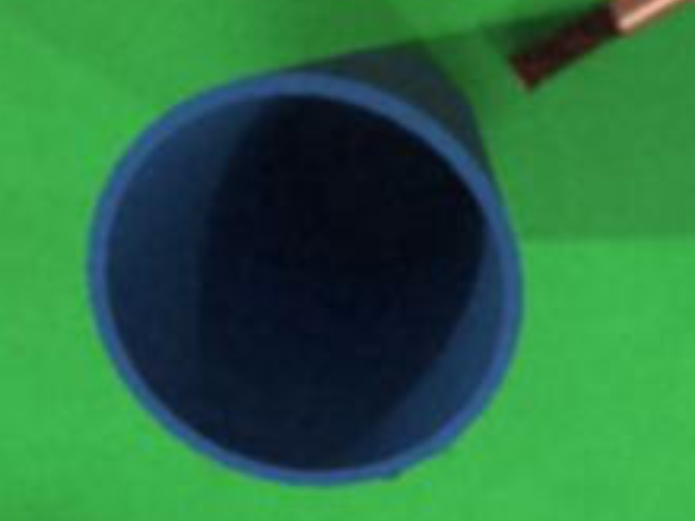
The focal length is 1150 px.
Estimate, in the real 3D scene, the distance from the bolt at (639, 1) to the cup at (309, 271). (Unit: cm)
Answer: It comes to 9.8 centimeters.
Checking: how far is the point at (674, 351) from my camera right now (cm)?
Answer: It's 30.4 centimeters away.
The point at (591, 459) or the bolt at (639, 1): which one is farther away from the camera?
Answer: It would be the point at (591, 459).
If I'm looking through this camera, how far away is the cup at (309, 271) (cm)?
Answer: Around 27.0 centimeters.
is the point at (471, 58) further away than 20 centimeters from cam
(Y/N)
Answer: Y
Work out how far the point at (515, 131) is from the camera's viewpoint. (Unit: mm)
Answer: Estimated at 292 millimeters.
